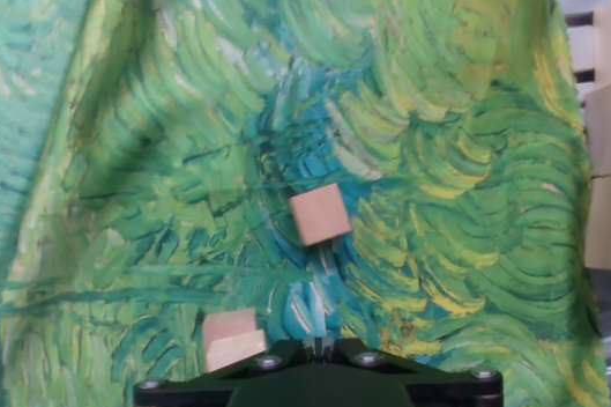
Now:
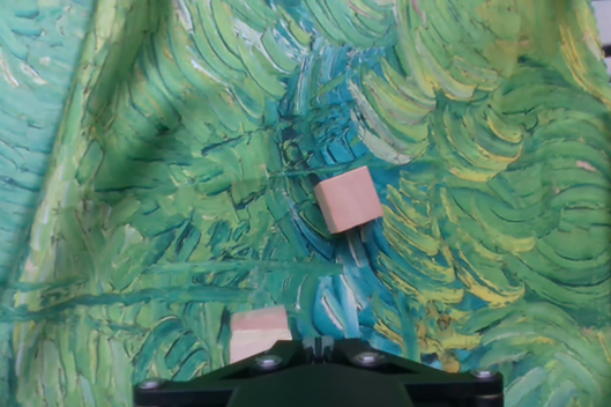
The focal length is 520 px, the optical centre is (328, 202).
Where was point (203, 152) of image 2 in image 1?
[184, 162]
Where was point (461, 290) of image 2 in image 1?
[424, 300]
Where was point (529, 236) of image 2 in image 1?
[492, 252]
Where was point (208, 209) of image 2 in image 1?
[187, 216]
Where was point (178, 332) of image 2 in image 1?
[155, 330]
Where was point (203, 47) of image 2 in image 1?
[187, 64]
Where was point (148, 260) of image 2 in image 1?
[129, 262]
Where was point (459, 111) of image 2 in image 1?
[431, 131]
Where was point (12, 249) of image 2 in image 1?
[2, 247]
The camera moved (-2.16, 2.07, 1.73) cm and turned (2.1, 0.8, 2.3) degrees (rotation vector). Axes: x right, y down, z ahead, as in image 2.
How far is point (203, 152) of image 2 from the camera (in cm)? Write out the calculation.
In image 1: (184, 162)
Lens distortion: small
Without the rotation = (184, 162) rotated by (-2.1, -0.8, -2.3) degrees = (175, 187)
Shift in y = 187 − 152 = 35 px
Pixels from centre = 187 − 202 = -15 px
Depth = (focal length × move down − pixels from centre × move ahead) ÷ shift = (520 × 2.07 − (-15) × 1.73) ÷ 35 = (1076.4 − (-25.95)) ÷ 35 = 1102.35 ÷ 35 = 31.5 cm
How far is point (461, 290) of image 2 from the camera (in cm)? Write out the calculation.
In image 1: (424, 300)
Lens distortion: small
Without the rotation = (424, 300) rotated by (-2.1, -0.8, -2.3) degrees = (421, 316)
Shift in x = 421 − 461 = -40 px
Pixels from centre = 421 − 328 = 93 px
Depth = (focal length × move right − pixels from centre × move ahead) ÷ shift = (520 × (-2.16) − 93 × 1.73) ÷ (-40) = (-1123.2 − 160.89) ÷ (-40) = -1284.09 ÷ (-40) = 32.1 cm
